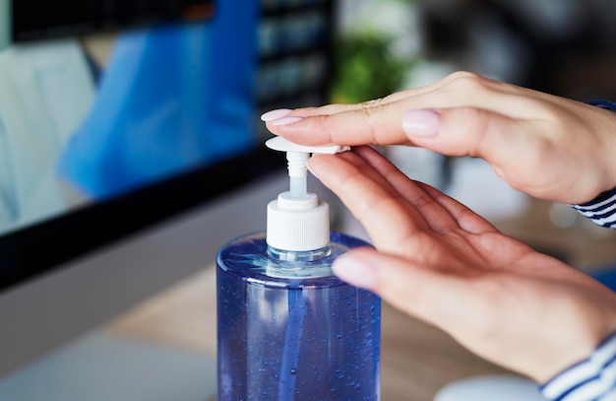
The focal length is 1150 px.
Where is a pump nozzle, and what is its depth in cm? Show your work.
Location: (298, 203)
Opposite edges: (297, 249), (300, 145)
Size in pixels = sqrt((300 - 297)^2 + (249 - 145)^2) = 104 px
True size: about 4.9 cm
Distance from the camera = focal length * true size / size in pixels = 1150 * 4.9 / 104 = 54.2 cm
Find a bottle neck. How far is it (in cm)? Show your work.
Location: (299, 254)
Opposite edges: (268, 254), (331, 253)
Size in pixels = sqrt((331 - 268)^2 + (254 - 253)^2) = 63 px
True size: about 3.0 cm
Distance from the camera = focal length * true size / size in pixels = 1150 * 3.0 / 63 = 54.8 cm
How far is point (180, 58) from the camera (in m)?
0.715
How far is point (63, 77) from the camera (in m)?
0.628
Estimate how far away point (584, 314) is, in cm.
46.0
